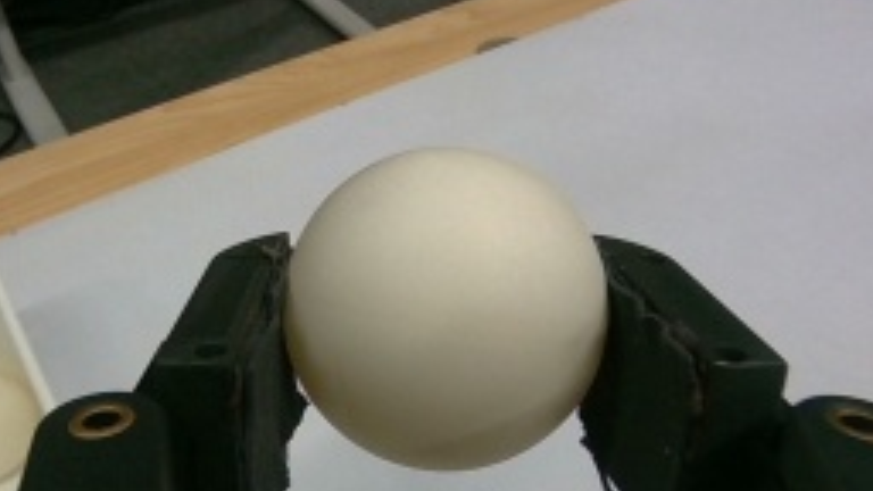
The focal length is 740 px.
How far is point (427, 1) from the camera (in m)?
1.902
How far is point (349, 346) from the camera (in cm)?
8.6
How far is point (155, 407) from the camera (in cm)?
7.2
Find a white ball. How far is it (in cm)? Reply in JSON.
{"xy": [445, 318], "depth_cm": 8.3}
